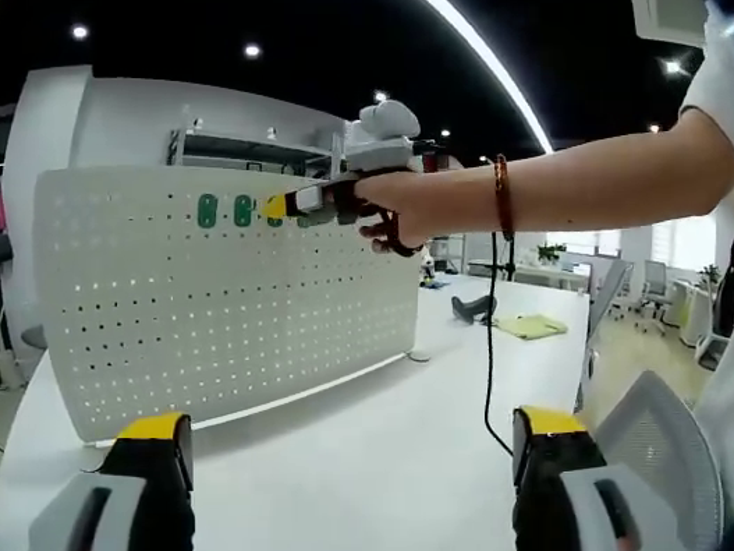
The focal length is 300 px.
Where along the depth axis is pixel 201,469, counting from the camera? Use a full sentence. The estimated depth of pixel 201,469 from the camera is 26.8 cm.
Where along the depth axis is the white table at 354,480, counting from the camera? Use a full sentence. The estimated depth of the white table at 354,480 from the camera is 29.6 cm.
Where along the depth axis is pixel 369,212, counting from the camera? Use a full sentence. The estimated depth of pixel 369,212 from the camera is 32.3 cm.
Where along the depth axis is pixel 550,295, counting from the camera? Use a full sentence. The estimated depth of pixel 550,295 from the camera is 148.4 cm.
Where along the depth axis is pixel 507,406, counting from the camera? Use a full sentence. The estimated depth of pixel 507,406 from the camera is 45.4 cm.
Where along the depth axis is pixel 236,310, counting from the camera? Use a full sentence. The estimated depth of pixel 236,310 from the camera is 38.3 cm.
